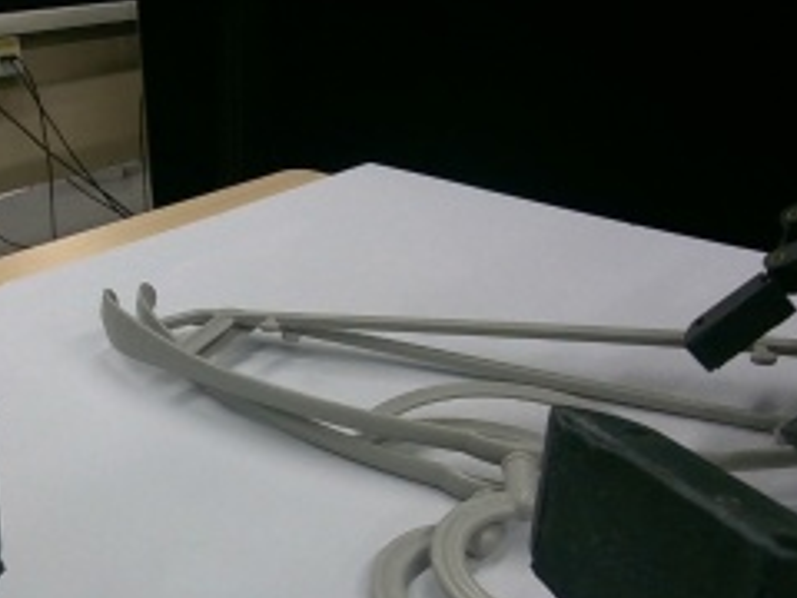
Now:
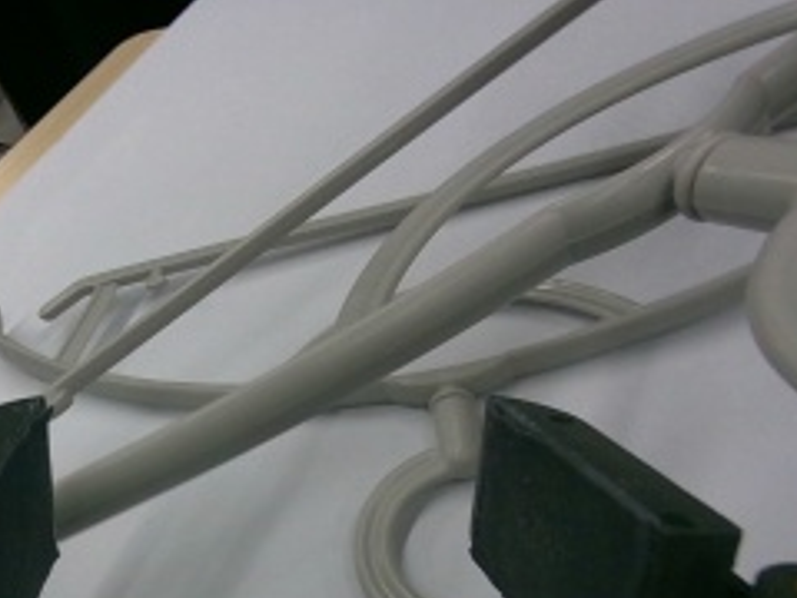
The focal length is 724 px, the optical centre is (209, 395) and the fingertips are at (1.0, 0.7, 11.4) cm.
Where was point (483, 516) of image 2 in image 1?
[545, 530]
